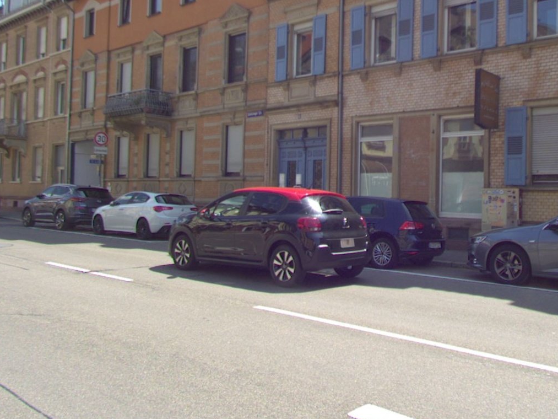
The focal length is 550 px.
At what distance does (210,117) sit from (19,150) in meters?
18.1

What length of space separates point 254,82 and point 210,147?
323 cm

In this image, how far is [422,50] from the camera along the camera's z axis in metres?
14.2

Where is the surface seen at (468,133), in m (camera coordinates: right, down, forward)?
(4.85, -1.86, 13.48)

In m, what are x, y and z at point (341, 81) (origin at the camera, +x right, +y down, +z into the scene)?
(1.89, -3.72, 16.22)

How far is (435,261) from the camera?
38.7 feet

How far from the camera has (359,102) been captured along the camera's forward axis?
15.8 metres

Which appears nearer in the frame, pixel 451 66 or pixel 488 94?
pixel 488 94

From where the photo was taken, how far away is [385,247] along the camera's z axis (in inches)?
312

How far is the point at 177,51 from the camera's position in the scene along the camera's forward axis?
2246cm

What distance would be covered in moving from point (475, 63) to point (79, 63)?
2123cm

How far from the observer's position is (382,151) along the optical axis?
59.0 feet

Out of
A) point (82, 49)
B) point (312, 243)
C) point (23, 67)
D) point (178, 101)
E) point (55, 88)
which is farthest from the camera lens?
point (23, 67)

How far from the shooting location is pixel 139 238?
1689 centimetres

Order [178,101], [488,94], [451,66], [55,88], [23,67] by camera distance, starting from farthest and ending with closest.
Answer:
[23,67] > [55,88] > [178,101] > [451,66] > [488,94]

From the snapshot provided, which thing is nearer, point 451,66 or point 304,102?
point 451,66

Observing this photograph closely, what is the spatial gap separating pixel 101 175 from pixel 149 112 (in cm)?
557

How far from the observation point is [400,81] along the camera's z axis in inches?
581

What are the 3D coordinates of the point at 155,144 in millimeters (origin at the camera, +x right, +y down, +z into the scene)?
(-5150, -2691, 23938)

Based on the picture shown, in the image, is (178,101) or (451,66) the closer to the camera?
(451,66)

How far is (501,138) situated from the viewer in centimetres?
1269

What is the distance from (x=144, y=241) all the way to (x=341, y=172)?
235 inches

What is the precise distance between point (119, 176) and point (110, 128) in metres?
2.81
